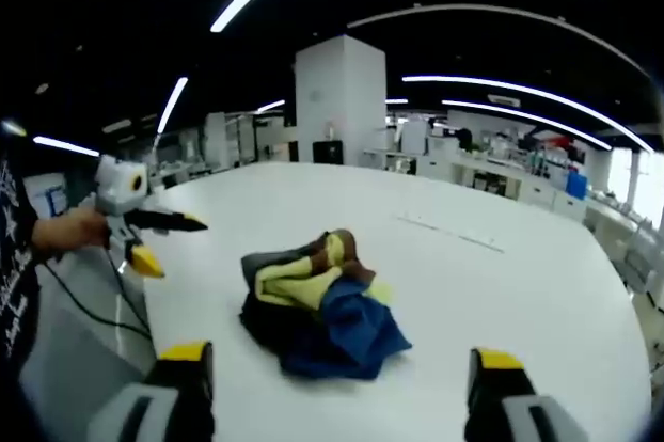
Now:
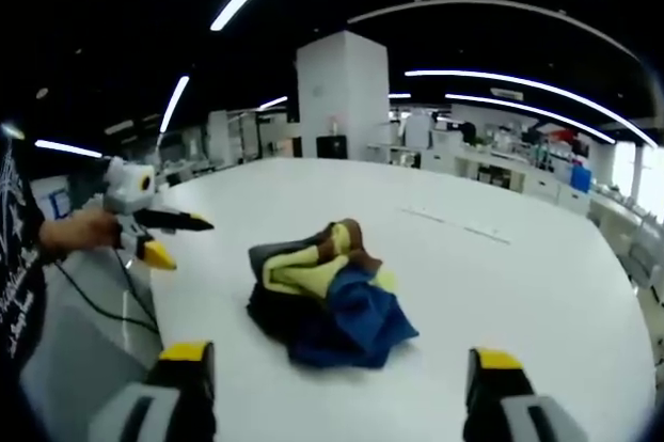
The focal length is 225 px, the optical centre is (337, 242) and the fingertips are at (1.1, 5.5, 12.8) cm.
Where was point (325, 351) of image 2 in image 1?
[317, 363]
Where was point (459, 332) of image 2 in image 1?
[454, 342]
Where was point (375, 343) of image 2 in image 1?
[368, 355]
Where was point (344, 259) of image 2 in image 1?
[337, 271]
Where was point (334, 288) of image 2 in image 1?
[327, 300]
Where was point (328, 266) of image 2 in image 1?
[321, 277]
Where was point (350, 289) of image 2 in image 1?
[343, 301]
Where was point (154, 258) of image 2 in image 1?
[142, 266]
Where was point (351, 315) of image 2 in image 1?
[344, 327]
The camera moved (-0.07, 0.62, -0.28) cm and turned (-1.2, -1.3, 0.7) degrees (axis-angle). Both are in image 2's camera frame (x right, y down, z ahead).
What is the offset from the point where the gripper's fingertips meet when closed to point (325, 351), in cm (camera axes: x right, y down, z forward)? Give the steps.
In image 1: (317, 363)
Lens distortion: too large to triangulate
Depth by eye ≈ 19.7 cm
Right of the camera ≈ -1.1 cm
Down from the camera ≈ 10.5 cm
Offset = (right, down, depth) - fingertips = (-1.1, 10.5, 19.7) - (1.1, 5.5, 12.8) = (-2.2, 5.0, 6.9) cm
Between the fingers? no
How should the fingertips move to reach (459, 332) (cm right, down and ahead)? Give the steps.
In image 1: (454, 342)
Lens distortion: too large to triangulate
Depth by eye ≈ 21.7 cm
Right of the camera ≈ 14.2 cm
Down from the camera ≈ 10.4 cm
Offset = (right, down, depth) - fingertips = (14.2, 10.4, 21.7) - (1.1, 5.5, 12.8) = (13.1, 4.9, 8.9) cm
Between the fingers? no
